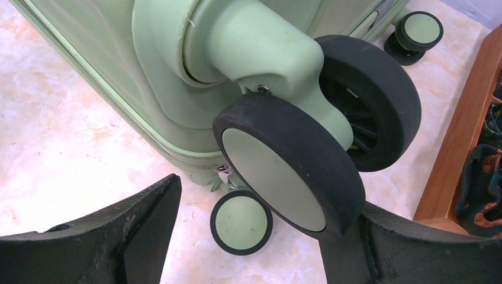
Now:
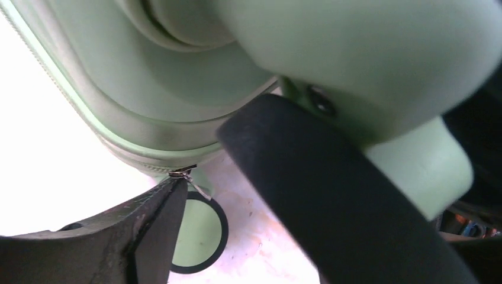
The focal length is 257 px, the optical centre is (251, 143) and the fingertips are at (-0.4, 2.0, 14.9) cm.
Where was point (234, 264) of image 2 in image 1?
[285, 246]
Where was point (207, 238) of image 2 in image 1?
[257, 225]
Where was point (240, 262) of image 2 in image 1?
[290, 243]
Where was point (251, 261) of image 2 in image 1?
[299, 241]
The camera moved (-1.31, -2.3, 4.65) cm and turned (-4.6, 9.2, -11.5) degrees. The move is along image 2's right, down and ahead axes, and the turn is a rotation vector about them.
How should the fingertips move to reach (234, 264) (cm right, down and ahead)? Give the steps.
Match in image 1: (285, 246)
Lens distortion: small
Corrected for the turn = (285, 246) rotated by (4.6, -9.2, 11.5) degrees = (225, 223)
Disparity in y = 223 - 264 = -41 px
Pixels from centre = 223 - 143 = 80 px
Depth = (focal length × move down - pixels from centre × move ahead) / disparity = (257 × (-2.3) - 80 × 4.65) / (-41) = (-591.1 - 372) / (-41) = -963.1 / (-41) = 23.5 cm
Right of the camera = (x - centre x) × depth / focal length = (234 - 251) × 23.5 / 257 = -1.6 cm
Down from the camera = (y - centre y) × depth / focal length = (264 - 143) × 23.5 / 257 = 11.1 cm
From the fingertips = (right, down, depth) - fingertips = (-1.6, 11.1, 23.5) - (-0.4, 2.0, 14.9) = (-1.2, 9.1, 8.6) cm
Would closing now pinch that exact spot? no
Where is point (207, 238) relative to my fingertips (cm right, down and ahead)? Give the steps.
Match in image 1: (257, 225)
Lens distortion: small
Corrected for the turn = (257, 225) rotated by (4.6, -9.2, 11.5) degrees = (202, 199)
Disparity in y = 199 - 238 = -39 px
Pixels from centre = 199 - 143 = 56 px
Depth = (focal length × move down - pixels from centre × move ahead) / disparity = (257 × (-2.3) - 56 × 4.65) / (-39) = (-591.1 - 260.4) / (-39) = -851.5 / (-39) = 21.8 cm
Right of the camera = (x - centre x) × depth / focal length = (207 - 251) × 21.8 / 257 = -3.7 cm
Down from the camera = (y - centre y) × depth / focal length = (238 - 143) × 21.8 / 257 = 8.1 cm
From the fingertips = (right, down, depth) - fingertips = (-3.7, 8.1, 21.8) - (-0.4, 2.0, 14.9) = (-3.3, 6.1, 6.9) cm
Would closing now pinch that exact spot? no
